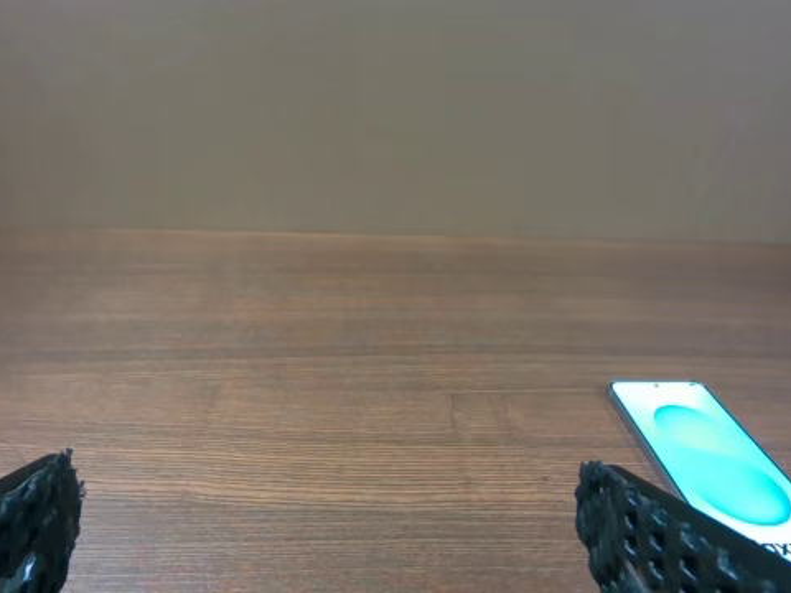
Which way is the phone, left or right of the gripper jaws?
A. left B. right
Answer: B
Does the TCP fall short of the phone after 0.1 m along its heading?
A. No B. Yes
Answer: B
